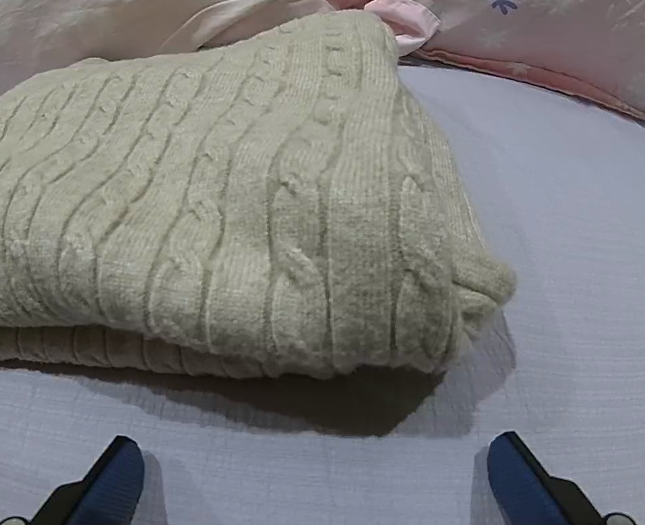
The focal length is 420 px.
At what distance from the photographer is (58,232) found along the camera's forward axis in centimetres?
10.5

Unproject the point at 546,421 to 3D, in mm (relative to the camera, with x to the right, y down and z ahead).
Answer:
(81, 54, 125)

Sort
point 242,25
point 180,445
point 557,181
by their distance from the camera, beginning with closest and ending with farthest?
point 180,445 → point 557,181 → point 242,25

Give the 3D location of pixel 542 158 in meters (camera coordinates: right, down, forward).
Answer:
(0.141, -0.072, 0.238)

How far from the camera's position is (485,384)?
0.14 m

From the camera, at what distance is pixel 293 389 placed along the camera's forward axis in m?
0.13

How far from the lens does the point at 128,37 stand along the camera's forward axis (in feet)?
0.93

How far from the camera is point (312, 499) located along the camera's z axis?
0.11 meters

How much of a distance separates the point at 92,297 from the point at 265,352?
0.05 meters

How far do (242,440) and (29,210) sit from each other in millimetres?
103

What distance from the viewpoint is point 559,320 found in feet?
0.51

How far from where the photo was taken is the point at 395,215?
0.304 ft

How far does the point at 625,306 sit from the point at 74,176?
0.776ft

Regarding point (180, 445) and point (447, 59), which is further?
point (447, 59)

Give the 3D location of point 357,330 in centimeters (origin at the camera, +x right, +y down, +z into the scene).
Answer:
(0.8, 1.5, 9.5)

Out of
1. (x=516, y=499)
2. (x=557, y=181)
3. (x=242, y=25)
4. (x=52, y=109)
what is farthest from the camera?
(x=242, y=25)

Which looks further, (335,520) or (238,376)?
(238,376)

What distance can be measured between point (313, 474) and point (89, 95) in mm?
187

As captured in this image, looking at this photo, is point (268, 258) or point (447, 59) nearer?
point (268, 258)

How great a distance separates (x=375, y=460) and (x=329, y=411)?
0.02 metres

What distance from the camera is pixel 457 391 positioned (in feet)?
0.44

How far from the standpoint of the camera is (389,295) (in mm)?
93

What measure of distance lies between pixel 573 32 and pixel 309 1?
216 millimetres
